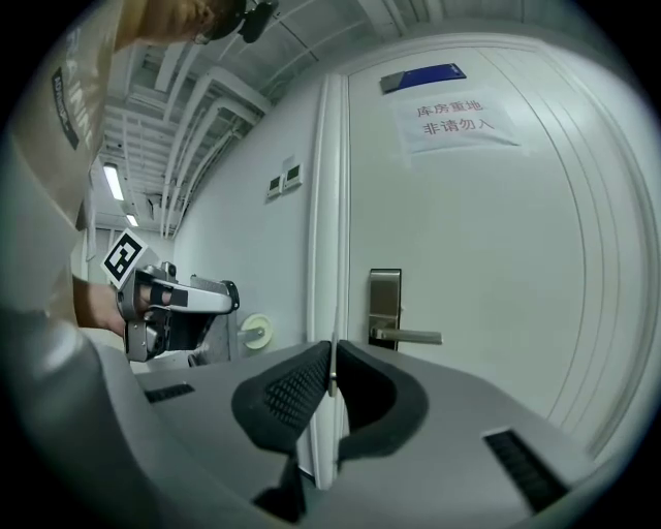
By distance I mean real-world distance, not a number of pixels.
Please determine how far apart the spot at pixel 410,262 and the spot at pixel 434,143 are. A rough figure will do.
I'd say 305 millimetres.
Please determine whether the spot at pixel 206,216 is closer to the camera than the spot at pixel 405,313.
no
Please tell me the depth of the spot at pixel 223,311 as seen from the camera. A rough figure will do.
The camera is 168 millimetres from the spot at pixel 223,311.
